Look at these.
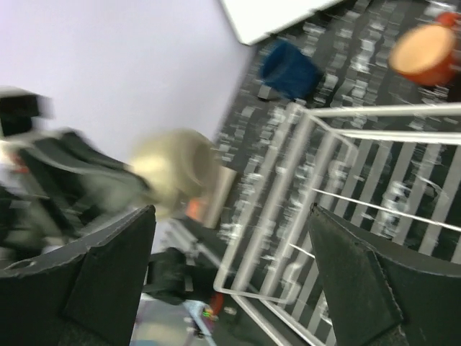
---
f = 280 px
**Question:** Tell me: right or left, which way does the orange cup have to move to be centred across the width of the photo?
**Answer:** left

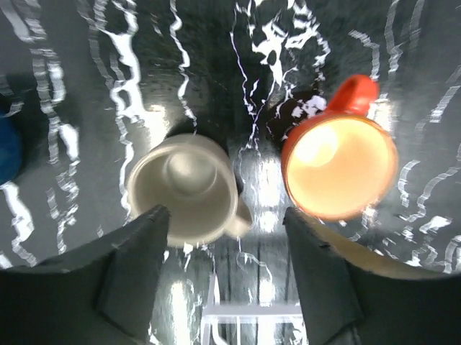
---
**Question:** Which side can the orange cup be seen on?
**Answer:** right

